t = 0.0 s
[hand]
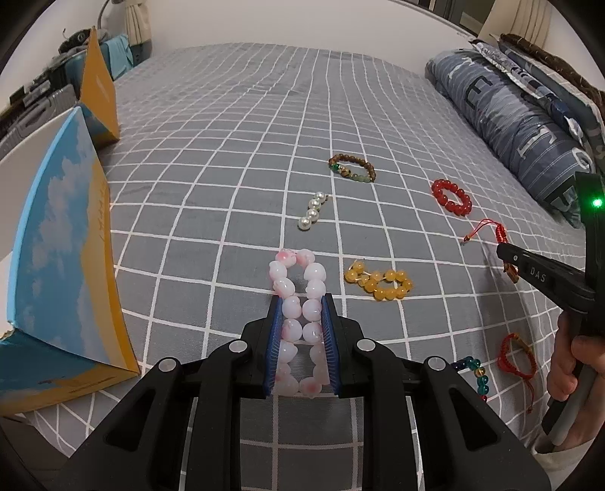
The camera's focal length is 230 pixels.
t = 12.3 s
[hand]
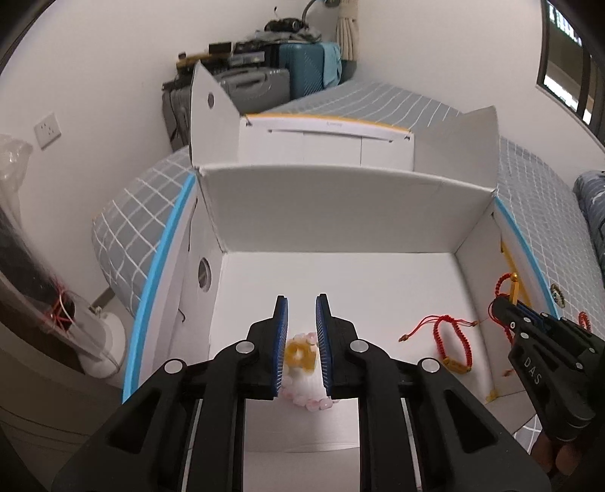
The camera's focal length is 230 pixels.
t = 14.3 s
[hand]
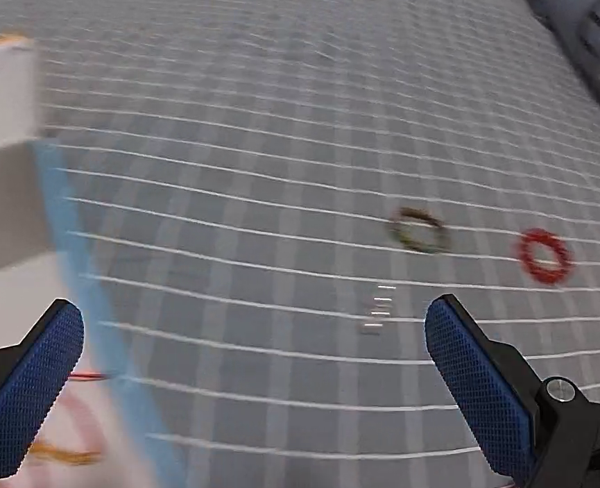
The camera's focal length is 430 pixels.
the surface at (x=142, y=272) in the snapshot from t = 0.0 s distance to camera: 0.164 m.
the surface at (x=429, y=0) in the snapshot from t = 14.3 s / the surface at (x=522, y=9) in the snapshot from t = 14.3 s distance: 0.330 m.
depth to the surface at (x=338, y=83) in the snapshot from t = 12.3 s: 0.958 m.
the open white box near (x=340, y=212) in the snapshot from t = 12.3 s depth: 0.233 m.
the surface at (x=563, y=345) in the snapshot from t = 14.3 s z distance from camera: 0.350 m.
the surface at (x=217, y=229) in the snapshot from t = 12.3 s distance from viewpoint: 0.243 m.
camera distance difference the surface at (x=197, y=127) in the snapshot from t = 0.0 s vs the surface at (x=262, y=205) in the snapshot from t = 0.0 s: 0.099 m.
